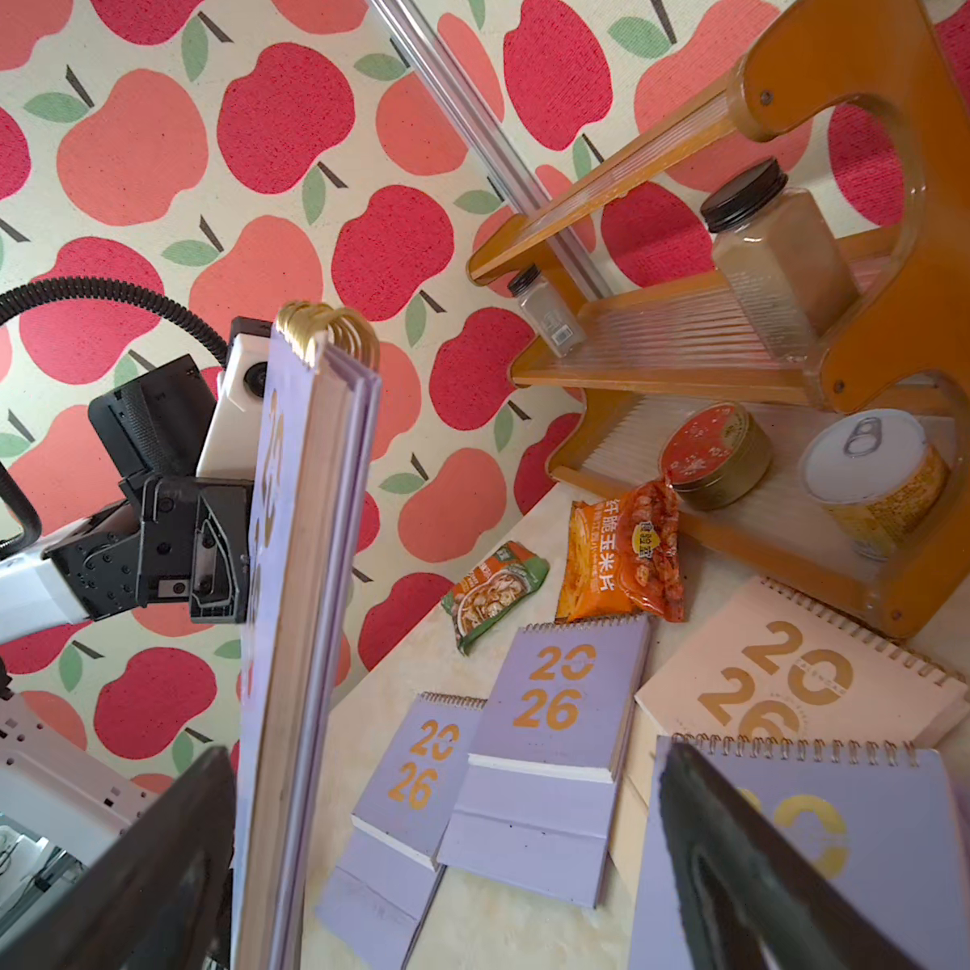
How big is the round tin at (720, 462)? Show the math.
Physical size ≈ 9.5 cm
Opposite edges: (689, 420), (744, 494)
Apparent size = √((744 - 689)² + (494 - 420)²) = 92 px
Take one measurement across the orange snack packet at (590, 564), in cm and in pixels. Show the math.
Physical size ≈ 11.1 cm
Opposite edges: (582, 502), (597, 616)
Apparent size = √((597 - 582)² + (616 - 502)²) = 115 px
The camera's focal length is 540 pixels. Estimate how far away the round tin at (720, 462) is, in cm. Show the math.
Depth = focal length × physical size / apparent size = 540 × 9.5 / 92 = 55.8 cm
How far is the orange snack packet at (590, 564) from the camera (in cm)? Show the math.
Depth = focal length × physical size / apparent size = 540 × 11.1 / 115 = 52.1 cm
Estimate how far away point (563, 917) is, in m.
0.36
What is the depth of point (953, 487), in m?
0.33
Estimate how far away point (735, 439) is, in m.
0.51
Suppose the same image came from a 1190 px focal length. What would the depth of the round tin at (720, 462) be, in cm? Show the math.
Depth = focal length × physical size / apparent size = 1190 × 9.5 / 92 = 122.9 cm
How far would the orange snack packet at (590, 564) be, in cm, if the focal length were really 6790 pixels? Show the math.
Depth = focal length × physical size / apparent size = 6790 × 11.1 / 115 = 655.4 cm
